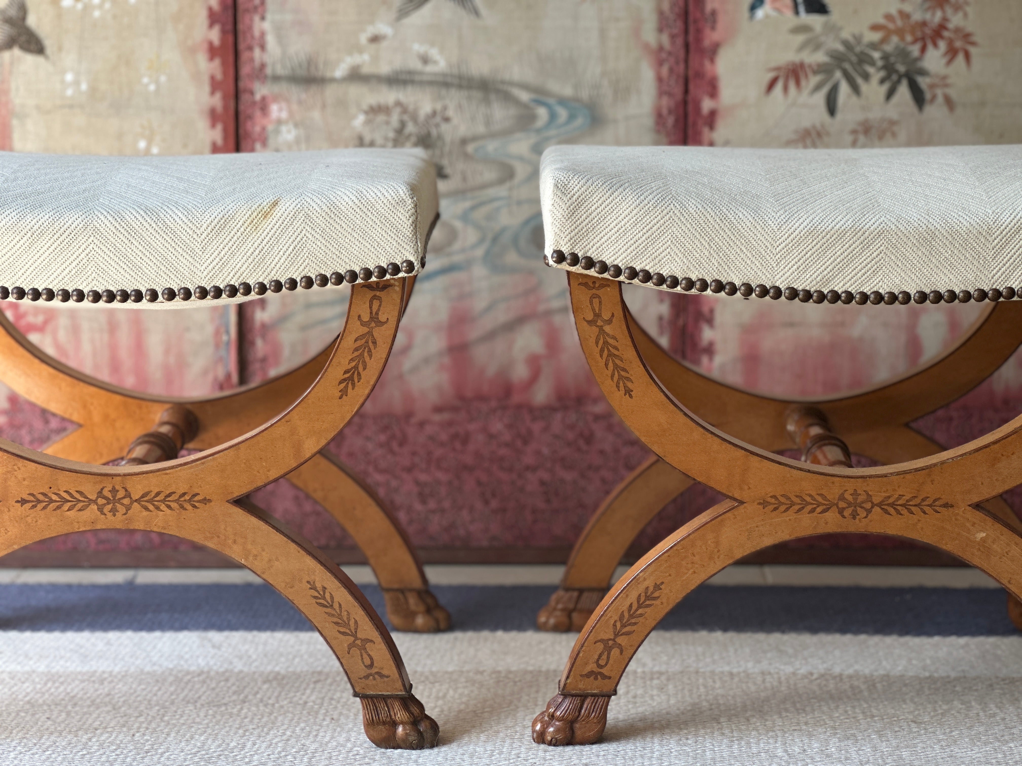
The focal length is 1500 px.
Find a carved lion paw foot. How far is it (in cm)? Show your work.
Position in the image: (398, 723)
Opposite edges: (362, 711), (437, 735)
Size in the image = √((437 − 362)² + (735 − 711)²) = 79 px
Real size ≈ 6.0 cm
Distance from the camera = focal length × real size ÷ size in the image = 1500 × 6.0 ÷ 79 = 113.9 cm
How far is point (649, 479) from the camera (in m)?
1.328
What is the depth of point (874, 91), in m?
1.441
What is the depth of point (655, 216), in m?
1.027
